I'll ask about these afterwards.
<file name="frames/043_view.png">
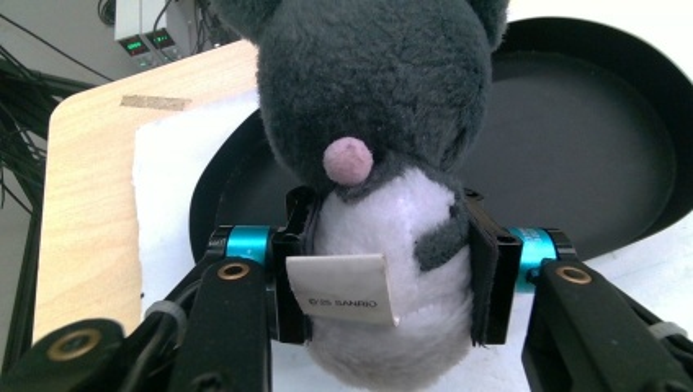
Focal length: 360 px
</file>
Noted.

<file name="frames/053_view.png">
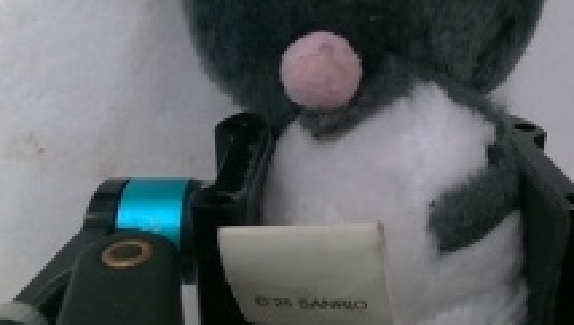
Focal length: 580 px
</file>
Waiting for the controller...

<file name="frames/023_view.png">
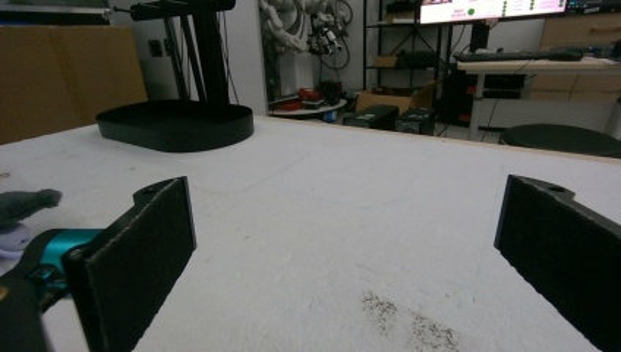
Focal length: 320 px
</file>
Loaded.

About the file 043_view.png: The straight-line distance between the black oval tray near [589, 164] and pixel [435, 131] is 18.9 centimeters.
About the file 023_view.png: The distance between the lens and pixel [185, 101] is 60.0 centimeters.
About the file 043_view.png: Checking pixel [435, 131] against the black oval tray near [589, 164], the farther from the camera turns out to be the black oval tray near [589, 164].
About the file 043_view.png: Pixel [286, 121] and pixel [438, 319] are 5.5 centimeters apart.
